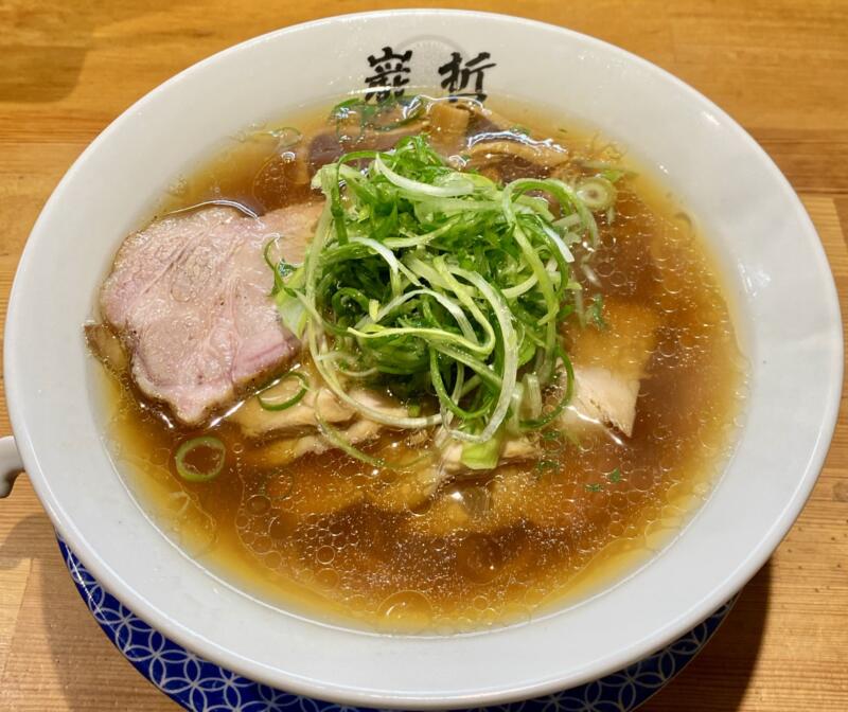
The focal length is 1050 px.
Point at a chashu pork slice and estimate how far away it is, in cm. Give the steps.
Pixel: (204, 304)
Edge pixels: (153, 397), (250, 217)
Span in the image = sqrt((250 - 153)^2 + (397 - 217)^2) = 204 px
Actual span ≈ 5.6 cm
Depth = focal length * actual span / span in the image = 1050 * 5.6 / 204 = 28.8 cm
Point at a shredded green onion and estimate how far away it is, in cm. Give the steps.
Pixel: (441, 291)
Edge pixels: (320, 225), (568, 361)
Span in the image = sqrt((568 - 320)^2 + (361 - 225)^2) = 283 px
Actual span ≈ 7.2 cm
Depth = focal length * actual span / span in the image = 1050 * 7.2 / 283 = 26.7 cm
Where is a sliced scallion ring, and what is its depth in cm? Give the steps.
Pixel: (288, 401)
Edge pixels: (262, 406), (306, 380)
Span in the image = sqrt((306 - 262)^2 + (406 - 380)^2) = 51 px
Actual span ≈ 1.4 cm
Depth = focal length * actual span / span in the image = 1050 * 1.4 / 51 = 28.8 cm
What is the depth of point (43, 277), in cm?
26.3
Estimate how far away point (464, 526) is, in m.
0.269
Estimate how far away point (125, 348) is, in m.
0.279
